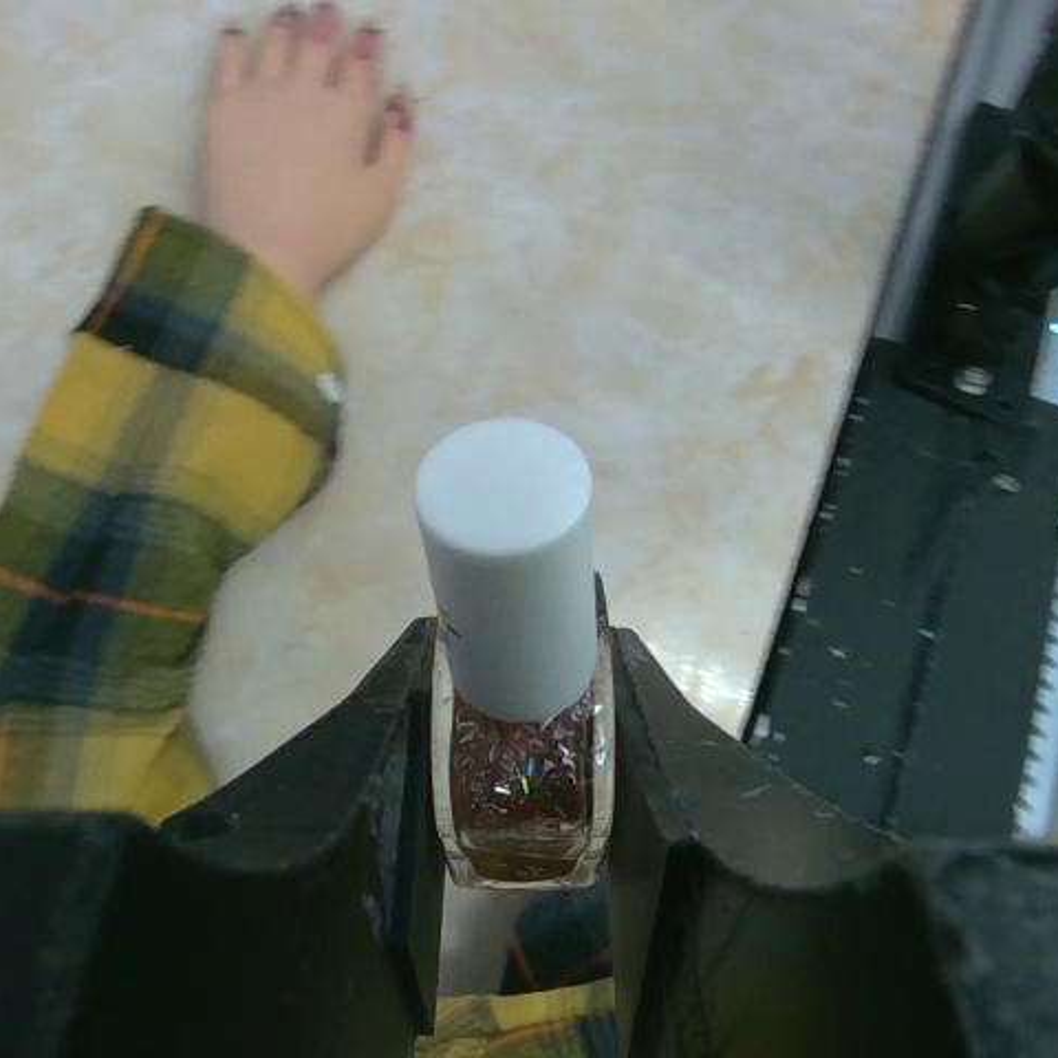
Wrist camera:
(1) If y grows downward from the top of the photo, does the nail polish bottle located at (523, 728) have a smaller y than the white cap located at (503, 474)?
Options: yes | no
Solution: no
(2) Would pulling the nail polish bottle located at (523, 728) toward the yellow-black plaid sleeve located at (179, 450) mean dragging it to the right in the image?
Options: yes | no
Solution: no
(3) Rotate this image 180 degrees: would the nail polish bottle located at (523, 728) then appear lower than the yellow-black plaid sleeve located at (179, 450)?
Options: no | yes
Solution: no
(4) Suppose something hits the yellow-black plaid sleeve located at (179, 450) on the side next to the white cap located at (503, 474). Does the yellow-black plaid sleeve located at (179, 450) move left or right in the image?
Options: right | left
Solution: left
